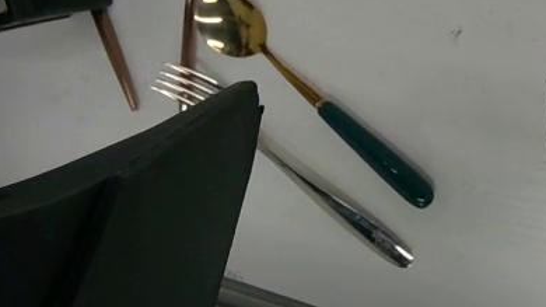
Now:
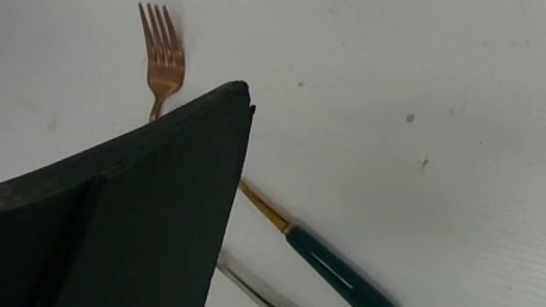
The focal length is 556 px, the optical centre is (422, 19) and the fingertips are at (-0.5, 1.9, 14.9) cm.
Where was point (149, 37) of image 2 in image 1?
out of view
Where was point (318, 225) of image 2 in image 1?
[348, 98]
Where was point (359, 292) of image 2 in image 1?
[390, 167]
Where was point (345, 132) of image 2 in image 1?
[376, 5]
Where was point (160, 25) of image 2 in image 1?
out of view
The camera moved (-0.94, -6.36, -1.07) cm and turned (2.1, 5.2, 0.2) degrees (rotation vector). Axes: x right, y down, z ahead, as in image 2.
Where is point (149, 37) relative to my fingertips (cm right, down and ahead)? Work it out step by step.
In image 1: out of view, so can't triangulate
Depth by eye ≈ 35.6 cm
Right of the camera ≈ -17.7 cm
Down from the camera ≈ 1.1 cm
Offset = (right, down, depth) - fingertips = (-17.7, 1.1, 35.6) - (-0.5, 1.9, 14.9) = (-17.2, -0.8, 20.7) cm
Between the fingers? no
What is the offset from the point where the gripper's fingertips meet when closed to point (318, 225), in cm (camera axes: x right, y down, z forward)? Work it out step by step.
In image 1: (348, 98)
Lens distortion: small
Corrected for the turn = (348, 98) rotated by (-2.1, -5.2, -0.2) degrees = (296, 121)
Shift in y = 121 - 225 = -104 px
Pixels from centre = 121 - 19 = 102 px
Depth = (focal length × move down - pixels from centre × move ahead) / shift = (556 × (-6.36) - 102 × (-1.07)) / (-104) = (-3536.16 - (-109.14)) / (-104) = -3427.02 / (-104) = 33.0 cm
Right of the camera = (x - centre x) × depth / focal length = (318 - 422) × 33.0 / 556 = -6.2 cm
Down from the camera = (y - centre y) × depth / focal length = (225 - 19) × 33.0 / 556 = 12.2 cm
Offset = (right, down, depth) - fingertips = (-6.2, 12.2, 33.0) - (-0.5, 1.9, 14.9) = (-5.7, 10.3, 18.1) cm
Between the fingers? no
